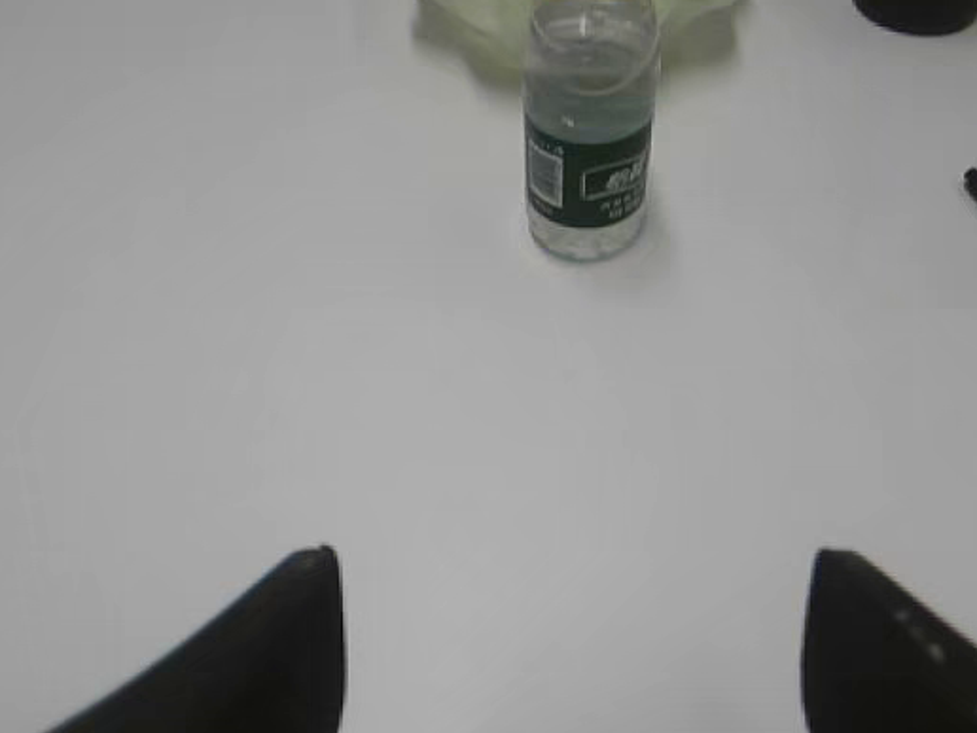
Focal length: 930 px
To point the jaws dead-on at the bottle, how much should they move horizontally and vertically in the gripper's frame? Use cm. 1.3 cm to the right, then 6.1 cm up
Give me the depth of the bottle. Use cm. around 36.8 cm
